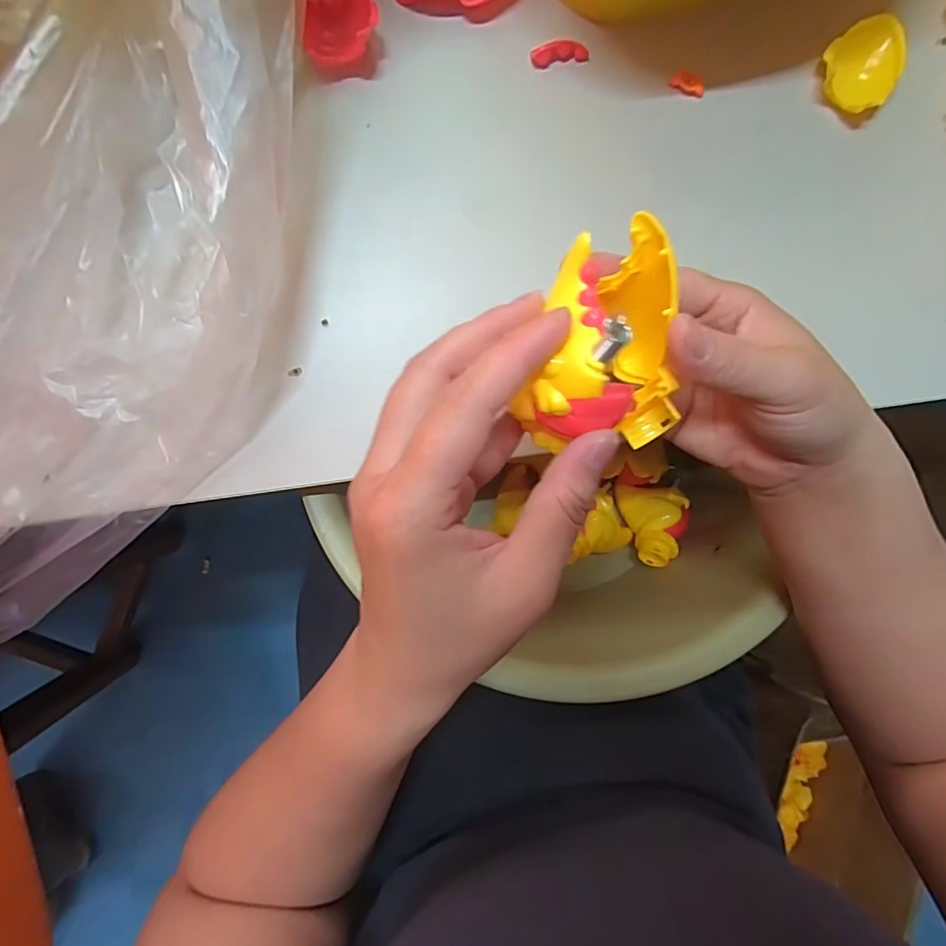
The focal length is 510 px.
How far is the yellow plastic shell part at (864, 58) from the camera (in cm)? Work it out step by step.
Endpoints: (863, 19), (863, 114)
Actual span ≈ 4.9 cm
Span in pixels = 114 − 19 = 95 px
Distance = focal length × actual span / span in pixels = 510 × 4.9 / 95 = 26.3 cm
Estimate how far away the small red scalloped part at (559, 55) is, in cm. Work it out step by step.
Endpoints: (529, 59), (587, 49)
Actual span ≈ 3.0 cm
Span in pixels = √((587 − 529)² + (59 − 49)²) = 59 px
Distance = focal length × actual span / span in pixels = 510 × 3.0 / 59 = 25.9 cm
